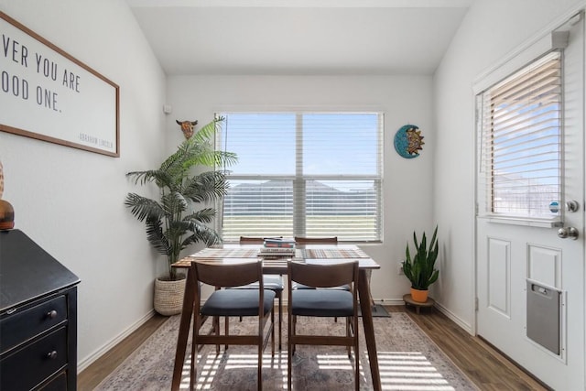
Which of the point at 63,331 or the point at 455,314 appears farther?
the point at 455,314

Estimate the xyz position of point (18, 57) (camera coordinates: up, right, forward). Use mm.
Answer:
(768, -1524, 1603)

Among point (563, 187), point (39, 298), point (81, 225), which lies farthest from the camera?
point (81, 225)

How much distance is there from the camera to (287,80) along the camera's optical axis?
3406 millimetres

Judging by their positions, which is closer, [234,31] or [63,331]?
[63,331]

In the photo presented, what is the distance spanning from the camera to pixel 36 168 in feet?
5.68

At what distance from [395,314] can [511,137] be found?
1.99 metres

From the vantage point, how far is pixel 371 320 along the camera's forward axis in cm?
177

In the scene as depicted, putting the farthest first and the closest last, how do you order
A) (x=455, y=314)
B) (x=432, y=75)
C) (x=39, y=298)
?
(x=432, y=75) → (x=455, y=314) → (x=39, y=298)

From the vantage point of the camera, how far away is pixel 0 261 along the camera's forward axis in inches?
42.8

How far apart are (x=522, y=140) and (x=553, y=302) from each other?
43.1 inches

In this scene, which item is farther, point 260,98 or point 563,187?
point 260,98

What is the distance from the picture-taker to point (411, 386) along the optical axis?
72.6 inches

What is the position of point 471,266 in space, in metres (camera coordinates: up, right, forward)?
(-0.65, 1.62, 2.62)

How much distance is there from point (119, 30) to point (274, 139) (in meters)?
1.78

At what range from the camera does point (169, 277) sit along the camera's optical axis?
307 centimetres

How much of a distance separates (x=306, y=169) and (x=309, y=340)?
2.10m

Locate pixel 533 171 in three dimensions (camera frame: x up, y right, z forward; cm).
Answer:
(16, 163, 196)

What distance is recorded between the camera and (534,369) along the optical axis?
1.92 meters

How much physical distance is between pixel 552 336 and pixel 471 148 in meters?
1.55

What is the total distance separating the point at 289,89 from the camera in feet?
11.2

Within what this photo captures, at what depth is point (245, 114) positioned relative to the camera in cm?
346

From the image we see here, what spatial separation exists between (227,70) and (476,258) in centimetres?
322
